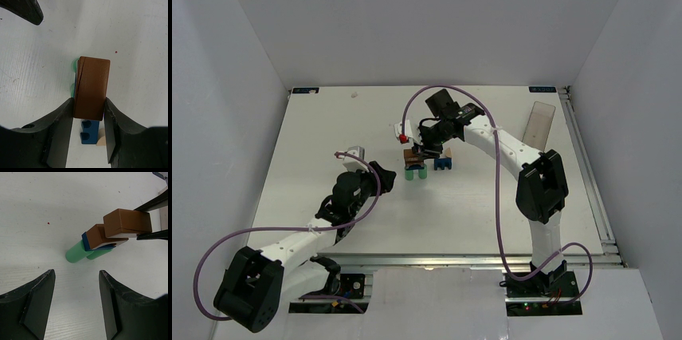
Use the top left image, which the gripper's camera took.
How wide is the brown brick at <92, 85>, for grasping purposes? Just about 2.9 centimetres.
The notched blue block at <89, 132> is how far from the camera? 26.3 centimetres.
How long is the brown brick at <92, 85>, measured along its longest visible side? Roughly 5.8 centimetres.
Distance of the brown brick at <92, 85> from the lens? Estimated at 13.0 centimetres.
